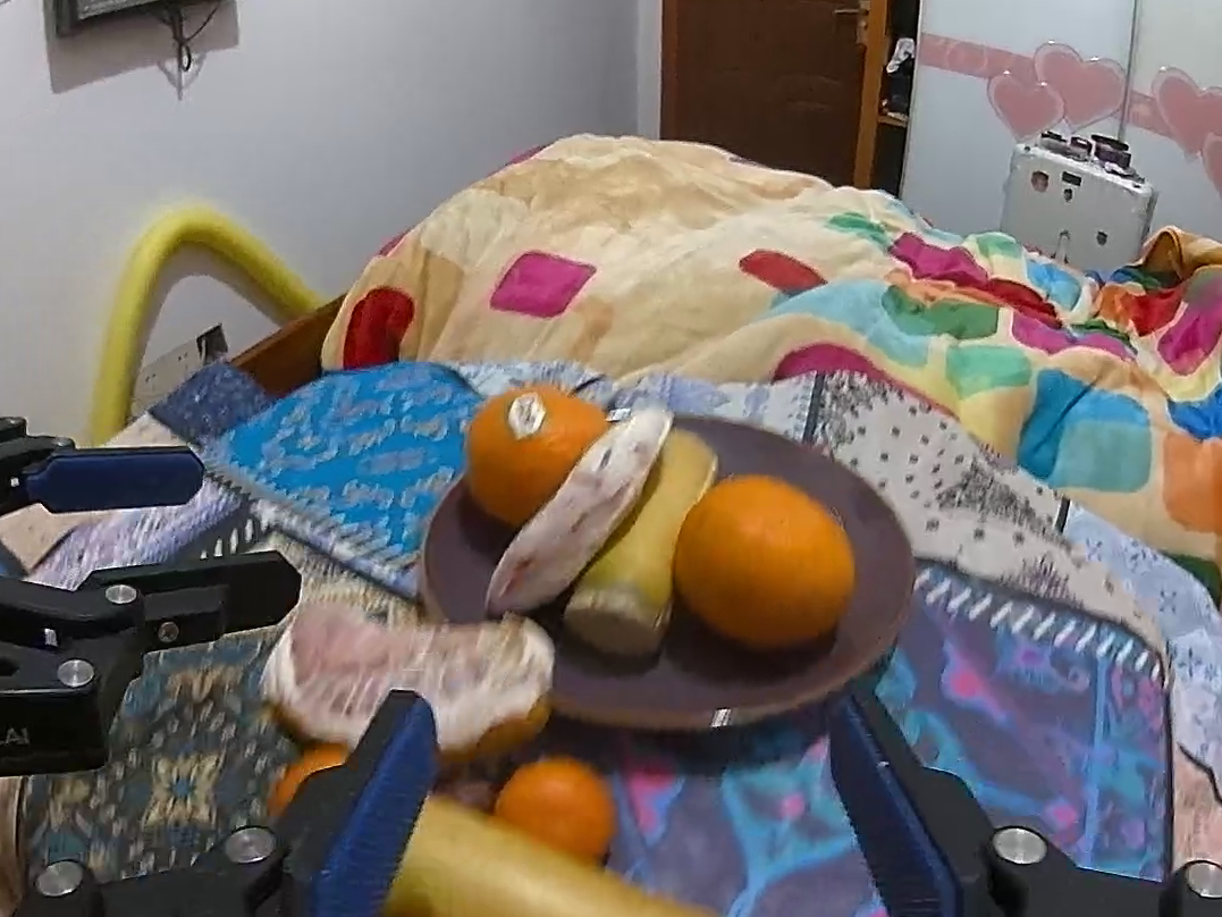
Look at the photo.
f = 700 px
### The brown plate — depth? Roughly is fine.
Approximately 9 in.

### How far off is the large orange at (765,566) from whoever took this picture? Roughly is fine.
Approximately 9 in.

### Is the large orange at (765,566) more than 6 in in width? Yes or no?
No.

